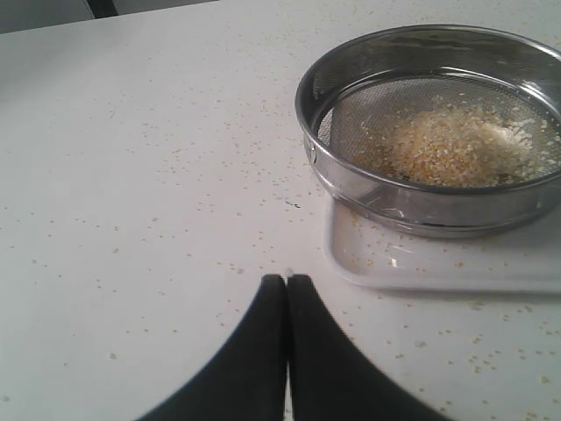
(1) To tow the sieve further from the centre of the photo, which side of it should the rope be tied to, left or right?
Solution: Right.
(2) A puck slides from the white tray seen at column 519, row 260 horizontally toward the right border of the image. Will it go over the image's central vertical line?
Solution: No.
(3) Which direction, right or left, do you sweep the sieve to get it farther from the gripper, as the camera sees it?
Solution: Right.
